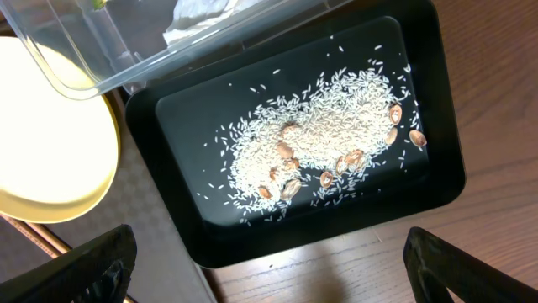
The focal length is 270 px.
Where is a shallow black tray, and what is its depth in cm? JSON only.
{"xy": [178, 110], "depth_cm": 27.5}
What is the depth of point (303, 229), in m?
0.292
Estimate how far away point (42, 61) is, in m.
0.168
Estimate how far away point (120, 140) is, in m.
0.284
